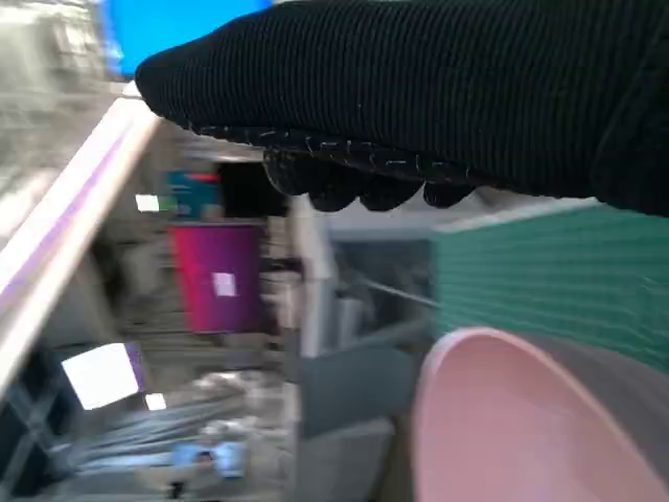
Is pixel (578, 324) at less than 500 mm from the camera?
Yes

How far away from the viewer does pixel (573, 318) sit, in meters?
0.372 m

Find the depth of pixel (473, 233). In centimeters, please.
55.1 cm

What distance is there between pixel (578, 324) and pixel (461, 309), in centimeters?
22.5 cm

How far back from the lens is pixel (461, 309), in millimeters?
587 mm

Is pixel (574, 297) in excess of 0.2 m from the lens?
Yes

